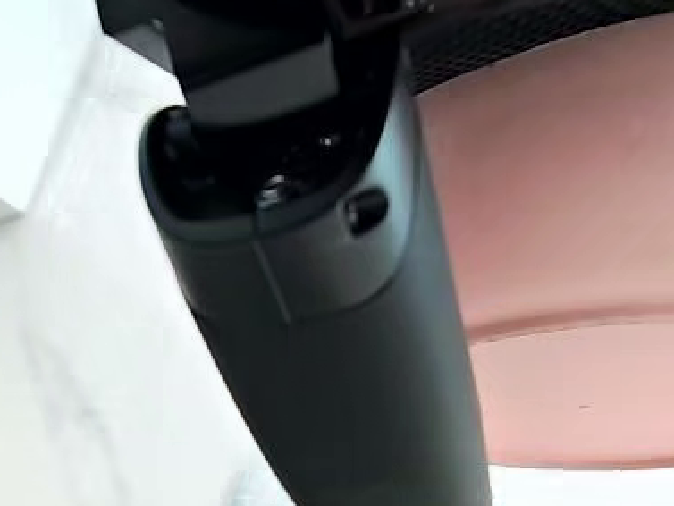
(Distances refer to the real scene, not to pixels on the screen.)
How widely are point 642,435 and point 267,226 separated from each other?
0.168 metres

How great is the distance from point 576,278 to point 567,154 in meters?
0.018

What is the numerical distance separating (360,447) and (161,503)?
503 millimetres

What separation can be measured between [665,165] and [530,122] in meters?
0.019

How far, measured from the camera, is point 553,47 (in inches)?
3.22

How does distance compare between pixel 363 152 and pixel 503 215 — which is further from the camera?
pixel 503 215

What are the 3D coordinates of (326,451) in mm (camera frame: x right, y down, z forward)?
(-1, 26, 69)

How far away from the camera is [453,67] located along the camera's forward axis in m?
0.085

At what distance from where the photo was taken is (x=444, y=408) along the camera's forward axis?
0.071 meters

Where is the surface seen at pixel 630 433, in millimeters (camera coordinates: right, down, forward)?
(91, 56, 171)

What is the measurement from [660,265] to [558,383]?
0.256 ft

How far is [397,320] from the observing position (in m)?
0.060

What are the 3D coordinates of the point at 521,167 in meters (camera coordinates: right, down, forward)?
(0.027, -0.012, 0.084)

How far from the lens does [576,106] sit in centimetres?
8.2

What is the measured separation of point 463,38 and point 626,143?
1.07 inches

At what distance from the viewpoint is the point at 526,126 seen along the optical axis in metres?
0.084

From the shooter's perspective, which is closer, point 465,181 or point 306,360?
point 306,360

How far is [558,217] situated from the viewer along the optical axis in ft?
0.275

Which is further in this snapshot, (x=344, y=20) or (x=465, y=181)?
(x=465, y=181)

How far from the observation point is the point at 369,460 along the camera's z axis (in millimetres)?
72

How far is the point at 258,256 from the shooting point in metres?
0.053
